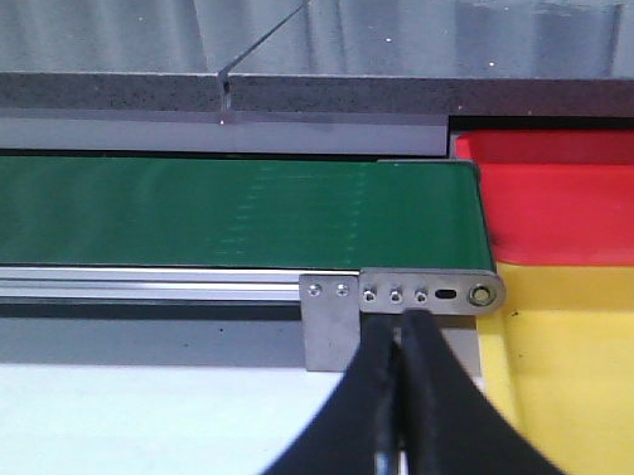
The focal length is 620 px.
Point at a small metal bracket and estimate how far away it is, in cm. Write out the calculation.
Position in the image: (329, 295)
Edge pixels: (303, 323), (358, 321)
Size in the image = sqrt((358 - 303)^2 + (323 - 321)^2) = 55 px
Real size: about 3.2 cm
Distance from the camera = focal length * real size / size in the image = 620 * 3.2 / 55 = 36.1 cm
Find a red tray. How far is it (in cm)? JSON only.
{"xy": [572, 197], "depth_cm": 56.6}
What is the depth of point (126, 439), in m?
0.329
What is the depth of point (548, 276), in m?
0.412
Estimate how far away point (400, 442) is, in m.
0.088
